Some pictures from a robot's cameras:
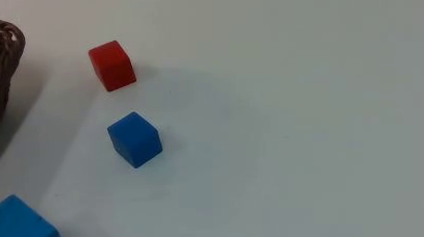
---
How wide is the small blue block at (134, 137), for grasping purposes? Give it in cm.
approximately 3.6 centimeters

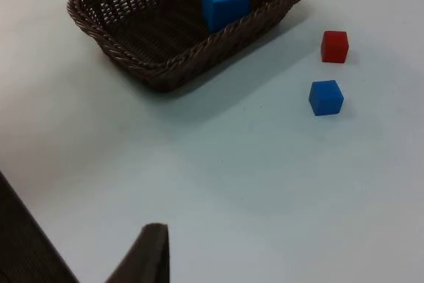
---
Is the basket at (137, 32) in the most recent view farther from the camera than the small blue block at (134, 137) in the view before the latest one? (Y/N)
Y

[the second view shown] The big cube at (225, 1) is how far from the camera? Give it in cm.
approximately 57.1 centimeters

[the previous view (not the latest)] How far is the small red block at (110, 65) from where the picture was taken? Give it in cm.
approximately 56.0 centimeters

